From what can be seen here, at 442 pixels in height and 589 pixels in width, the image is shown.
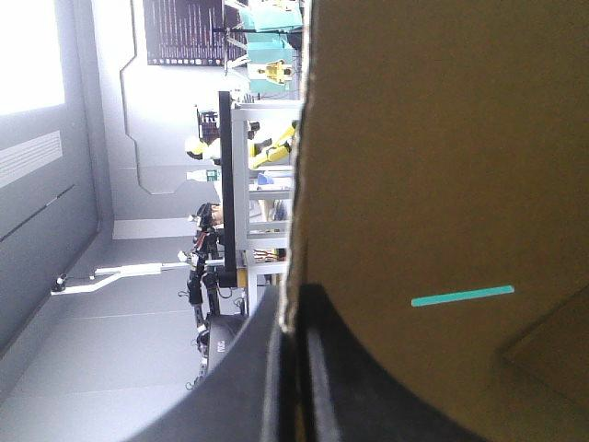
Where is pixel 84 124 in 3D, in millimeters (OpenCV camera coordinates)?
(-2235, -798, 4964)

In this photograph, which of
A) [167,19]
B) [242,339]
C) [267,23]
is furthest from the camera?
[167,19]

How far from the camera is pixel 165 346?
370.2 cm

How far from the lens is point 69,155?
4.608 metres

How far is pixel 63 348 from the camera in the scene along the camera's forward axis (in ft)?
12.091

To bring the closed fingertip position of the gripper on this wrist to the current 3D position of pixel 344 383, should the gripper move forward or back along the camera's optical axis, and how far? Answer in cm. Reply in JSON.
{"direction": "back", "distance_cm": 4.7}

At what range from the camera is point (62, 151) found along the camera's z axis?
444.4 centimetres

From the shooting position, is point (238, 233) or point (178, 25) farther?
point (178, 25)

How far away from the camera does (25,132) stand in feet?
12.529

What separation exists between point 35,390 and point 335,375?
3935 mm

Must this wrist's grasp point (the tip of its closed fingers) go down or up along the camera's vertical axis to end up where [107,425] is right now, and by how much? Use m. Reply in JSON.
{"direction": "down", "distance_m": 1.464}

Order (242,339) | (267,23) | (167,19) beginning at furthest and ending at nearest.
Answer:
(167,19) > (267,23) > (242,339)

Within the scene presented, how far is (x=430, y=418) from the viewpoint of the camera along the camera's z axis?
0.063 metres

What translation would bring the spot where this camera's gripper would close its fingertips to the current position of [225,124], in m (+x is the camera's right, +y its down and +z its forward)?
(-0.261, -0.327, 1.700)

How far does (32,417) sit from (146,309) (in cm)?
123.9

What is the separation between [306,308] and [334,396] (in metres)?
0.033

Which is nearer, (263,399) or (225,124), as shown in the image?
(263,399)

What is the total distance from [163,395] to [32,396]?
0.918m

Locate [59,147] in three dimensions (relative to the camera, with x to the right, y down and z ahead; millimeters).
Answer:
(-2207, -484, 4381)

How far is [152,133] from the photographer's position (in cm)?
512.6

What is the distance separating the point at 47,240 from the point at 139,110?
5.616ft

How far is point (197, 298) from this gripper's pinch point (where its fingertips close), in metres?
2.021

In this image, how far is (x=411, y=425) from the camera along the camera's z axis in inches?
2.39

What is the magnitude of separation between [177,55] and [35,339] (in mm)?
3053

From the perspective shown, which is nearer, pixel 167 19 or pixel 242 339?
pixel 242 339

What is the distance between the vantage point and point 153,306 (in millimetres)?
4193

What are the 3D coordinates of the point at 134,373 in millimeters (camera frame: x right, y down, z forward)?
(-1167, 1312, 3437)
